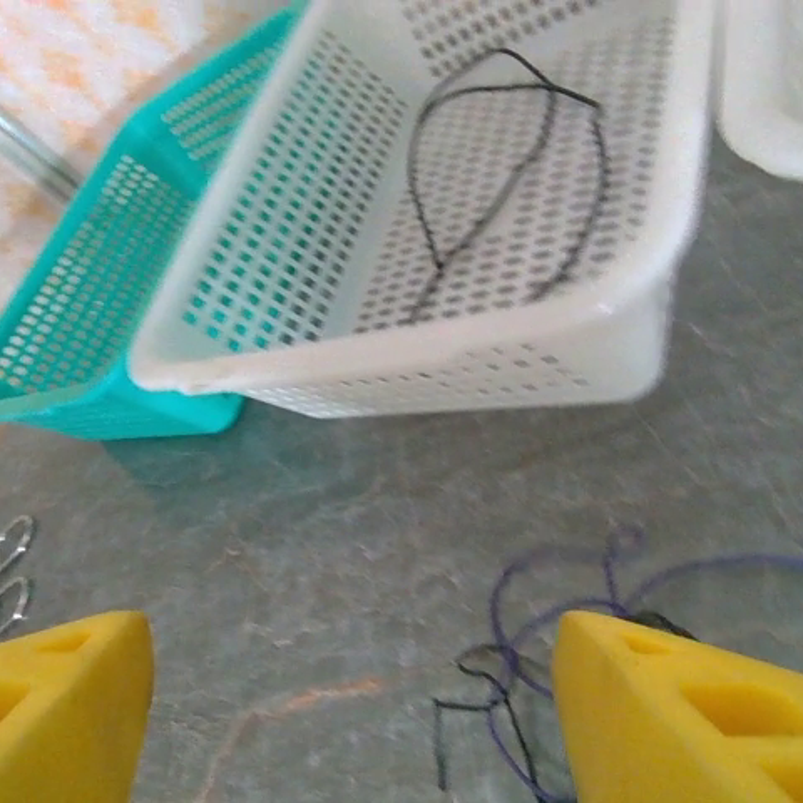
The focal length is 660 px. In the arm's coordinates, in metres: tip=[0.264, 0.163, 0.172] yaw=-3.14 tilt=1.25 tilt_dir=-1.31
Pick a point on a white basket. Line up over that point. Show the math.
White basket: pixel (301, 266)
Going straight down, the gripper lands at: (687, 796)
Gap right in the picture ≈ -0.122 m
Gap up in the picture ≈ 0.284 m
Picture right, in the arm's axes = (cos(yaw), sin(yaw)) = (cos(-3.14), sin(-3.14)) = (-1.000, -0.002)
Picture up, in the arm's axes = (-sin(yaw), cos(yaw)) = (0.002, -1.000)
Move = gap right × picture right + gap up × picture up = -0.122 × (-1.000, -0.002) + 0.284 × (0.002, -1.000) = (0.123, -0.284) m
New position = tip + move = (0.264, 0.163) + (0.123, -0.284) = (0.387, -0.121) m
Distance to move = √(0.123² + (-0.284)²) = 0.309 m
Lined up before moving (within 0.02 m)? 0.309 ≥ 0.02, so no
